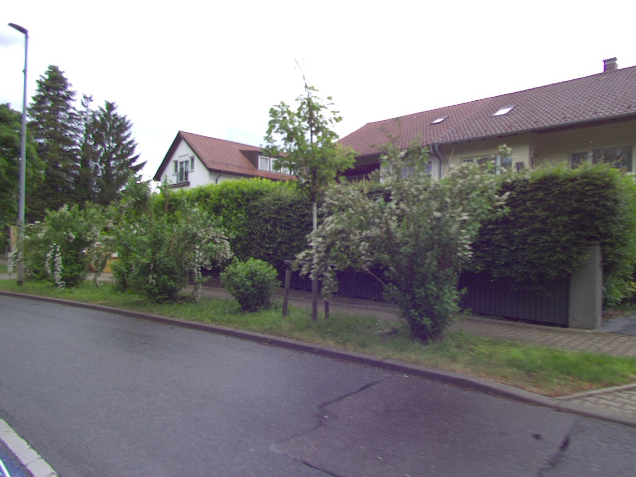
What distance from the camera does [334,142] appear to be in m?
7.29

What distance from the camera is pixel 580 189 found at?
678cm

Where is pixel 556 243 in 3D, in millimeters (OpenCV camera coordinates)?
(3852, 78, 6950)

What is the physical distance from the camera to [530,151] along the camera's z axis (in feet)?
56.3

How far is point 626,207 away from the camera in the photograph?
642 centimetres

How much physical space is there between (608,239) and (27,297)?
47.2 feet

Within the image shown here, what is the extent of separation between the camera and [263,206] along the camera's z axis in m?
12.6

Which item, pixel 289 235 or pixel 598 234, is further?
pixel 289 235

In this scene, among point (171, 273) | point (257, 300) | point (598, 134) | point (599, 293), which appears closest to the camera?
point (599, 293)

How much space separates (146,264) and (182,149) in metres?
31.5

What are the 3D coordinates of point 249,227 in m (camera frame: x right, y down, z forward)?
(-1.95, -0.33, 13.07)

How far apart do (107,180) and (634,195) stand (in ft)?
144

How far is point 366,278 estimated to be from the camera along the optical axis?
1019 cm

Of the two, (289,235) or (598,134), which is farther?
(598,134)

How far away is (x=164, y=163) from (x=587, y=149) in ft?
113

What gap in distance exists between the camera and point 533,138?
17.5 m

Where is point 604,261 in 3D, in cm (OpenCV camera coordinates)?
(446, 35, 665)

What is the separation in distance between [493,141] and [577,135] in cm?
315

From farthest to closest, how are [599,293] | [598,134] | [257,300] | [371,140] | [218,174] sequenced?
1. [218,174]
2. [598,134]
3. [257,300]
4. [599,293]
5. [371,140]

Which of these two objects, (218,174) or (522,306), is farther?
(218,174)

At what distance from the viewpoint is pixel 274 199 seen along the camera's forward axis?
12.3 m

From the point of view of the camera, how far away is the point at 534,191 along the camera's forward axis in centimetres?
728

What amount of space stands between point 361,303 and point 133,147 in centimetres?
4005
